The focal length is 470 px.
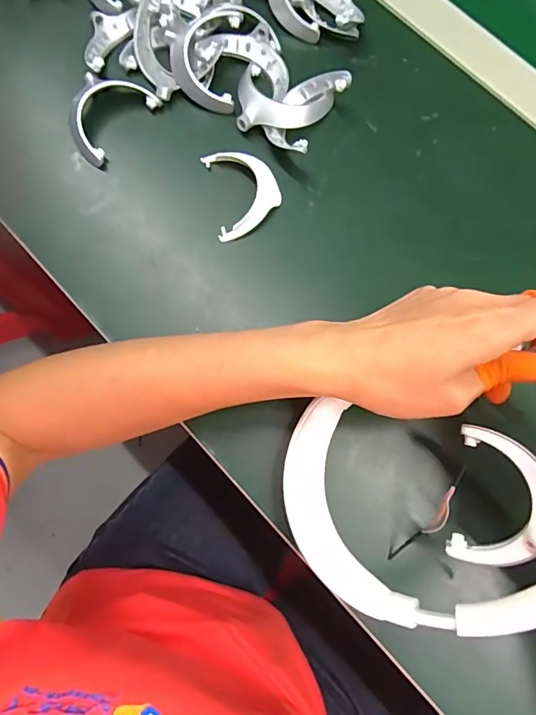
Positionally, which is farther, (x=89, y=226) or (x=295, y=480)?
(x=89, y=226)

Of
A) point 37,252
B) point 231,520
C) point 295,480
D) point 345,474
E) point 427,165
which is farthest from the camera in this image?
point 37,252

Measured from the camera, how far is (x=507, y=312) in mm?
214

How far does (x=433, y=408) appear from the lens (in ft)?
0.758

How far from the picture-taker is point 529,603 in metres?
0.218

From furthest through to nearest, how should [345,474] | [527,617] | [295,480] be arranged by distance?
[345,474]
[295,480]
[527,617]

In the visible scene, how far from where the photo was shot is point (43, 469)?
3.315ft

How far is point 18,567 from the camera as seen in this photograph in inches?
39.30

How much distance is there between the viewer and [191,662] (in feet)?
0.960

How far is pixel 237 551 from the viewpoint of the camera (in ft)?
1.617

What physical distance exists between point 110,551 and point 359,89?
481 millimetres

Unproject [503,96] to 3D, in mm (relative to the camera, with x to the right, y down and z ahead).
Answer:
(187, -207, 373)

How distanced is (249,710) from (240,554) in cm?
25.0

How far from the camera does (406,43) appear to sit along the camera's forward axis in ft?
1.257

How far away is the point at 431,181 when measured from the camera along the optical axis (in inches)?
13.93

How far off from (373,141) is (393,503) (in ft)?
0.878

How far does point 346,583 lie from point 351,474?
0.081m

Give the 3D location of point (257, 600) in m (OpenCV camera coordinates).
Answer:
(-0.010, 0.234, 0.454)

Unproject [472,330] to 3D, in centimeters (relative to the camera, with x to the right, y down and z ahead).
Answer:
(9.4, -1.2, 21.5)

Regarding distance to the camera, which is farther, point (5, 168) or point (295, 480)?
point (5, 168)

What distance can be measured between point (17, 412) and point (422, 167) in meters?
0.325

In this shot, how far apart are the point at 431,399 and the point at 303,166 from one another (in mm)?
215
